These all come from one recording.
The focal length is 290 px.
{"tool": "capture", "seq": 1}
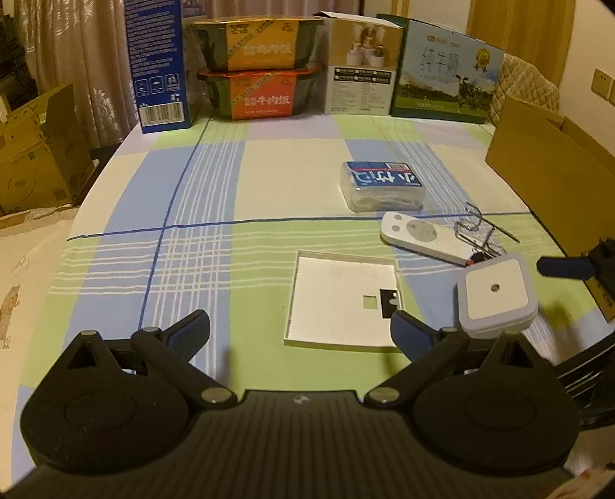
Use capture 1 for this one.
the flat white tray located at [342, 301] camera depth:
212 millimeters
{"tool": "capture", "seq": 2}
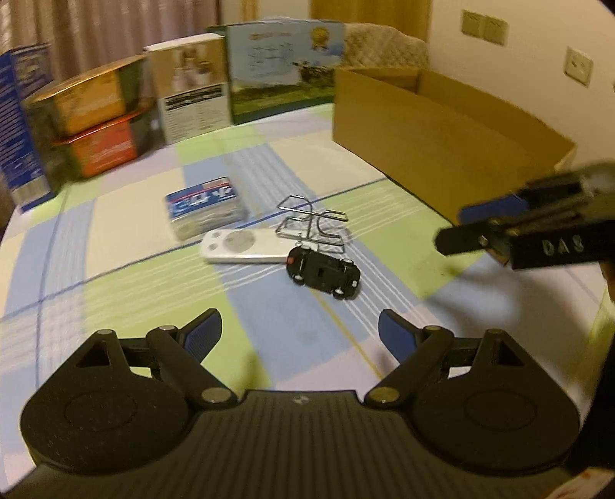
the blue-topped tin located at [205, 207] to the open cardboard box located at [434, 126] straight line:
262 millimeters
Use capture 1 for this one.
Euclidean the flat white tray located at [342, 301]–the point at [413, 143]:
323 millimeters
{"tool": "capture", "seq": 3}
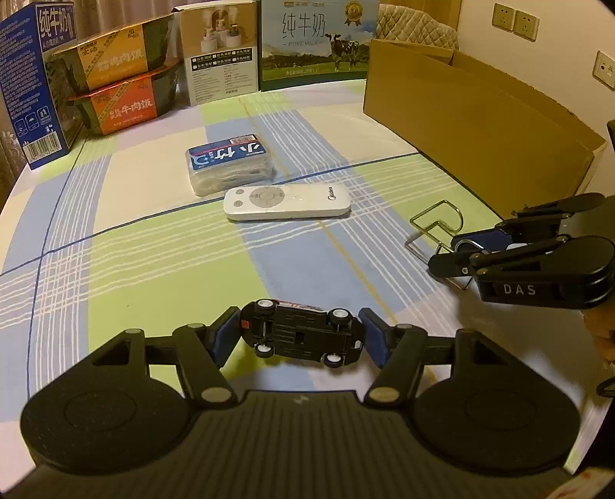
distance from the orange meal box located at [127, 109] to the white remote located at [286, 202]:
331 millimeters
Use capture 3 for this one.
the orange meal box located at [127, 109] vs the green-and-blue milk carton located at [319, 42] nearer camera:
the orange meal box
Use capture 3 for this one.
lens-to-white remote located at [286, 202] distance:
251 millimeters
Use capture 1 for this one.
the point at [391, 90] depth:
449 millimeters
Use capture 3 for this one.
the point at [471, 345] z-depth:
78 millimeters
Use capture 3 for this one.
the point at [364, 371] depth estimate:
162 millimeters
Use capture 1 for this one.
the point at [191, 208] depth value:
280 millimeters
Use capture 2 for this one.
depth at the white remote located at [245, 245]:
271 millimeters
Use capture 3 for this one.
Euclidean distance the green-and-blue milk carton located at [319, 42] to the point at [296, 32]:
55 millimeters
